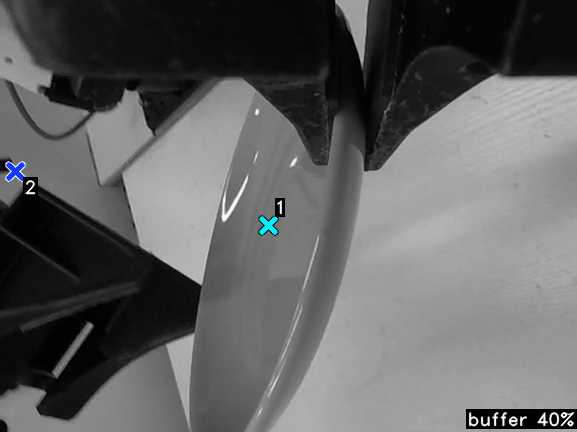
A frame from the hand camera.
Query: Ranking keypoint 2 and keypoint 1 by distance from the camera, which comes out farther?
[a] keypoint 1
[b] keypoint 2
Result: [b]
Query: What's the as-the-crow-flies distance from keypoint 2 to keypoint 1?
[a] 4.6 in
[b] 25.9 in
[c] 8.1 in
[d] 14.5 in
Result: [b]
